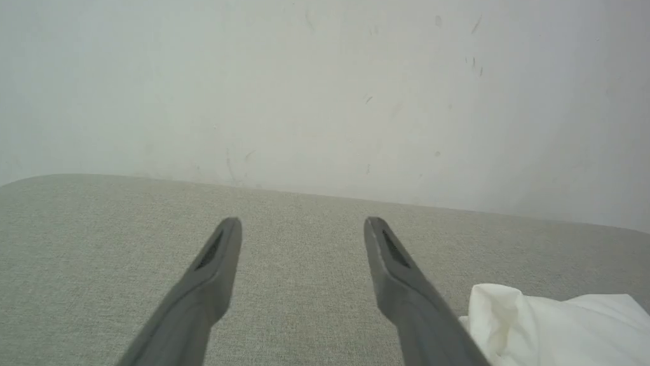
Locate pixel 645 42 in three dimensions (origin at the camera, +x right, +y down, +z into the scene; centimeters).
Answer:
(56.0, -24.5, 52.8)

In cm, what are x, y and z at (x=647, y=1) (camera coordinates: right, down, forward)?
(53.5, -30.1, 49.7)

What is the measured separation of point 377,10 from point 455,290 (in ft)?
1.380

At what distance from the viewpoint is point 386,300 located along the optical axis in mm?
85

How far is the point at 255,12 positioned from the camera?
48.0 centimetres

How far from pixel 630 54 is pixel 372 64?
46.0cm

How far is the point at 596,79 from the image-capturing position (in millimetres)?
557

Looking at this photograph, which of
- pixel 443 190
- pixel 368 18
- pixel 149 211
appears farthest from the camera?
pixel 443 190

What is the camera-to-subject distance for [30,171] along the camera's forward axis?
593 millimetres

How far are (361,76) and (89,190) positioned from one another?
0.442 m

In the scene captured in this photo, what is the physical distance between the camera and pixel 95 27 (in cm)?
47.6

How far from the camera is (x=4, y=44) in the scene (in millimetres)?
476

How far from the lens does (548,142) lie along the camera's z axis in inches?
24.34

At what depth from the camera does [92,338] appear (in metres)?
0.212

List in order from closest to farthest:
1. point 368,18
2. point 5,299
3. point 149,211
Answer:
point 5,299
point 149,211
point 368,18

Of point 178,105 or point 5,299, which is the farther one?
point 178,105

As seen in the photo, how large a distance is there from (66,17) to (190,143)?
273 mm

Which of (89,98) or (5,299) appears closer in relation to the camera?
(5,299)

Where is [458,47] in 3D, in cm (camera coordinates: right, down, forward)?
(22.1, -22.5, 52.2)

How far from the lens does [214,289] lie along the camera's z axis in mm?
78

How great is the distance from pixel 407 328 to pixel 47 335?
26.7 centimetres

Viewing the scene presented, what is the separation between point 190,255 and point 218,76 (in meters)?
0.342

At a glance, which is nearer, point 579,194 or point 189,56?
point 189,56
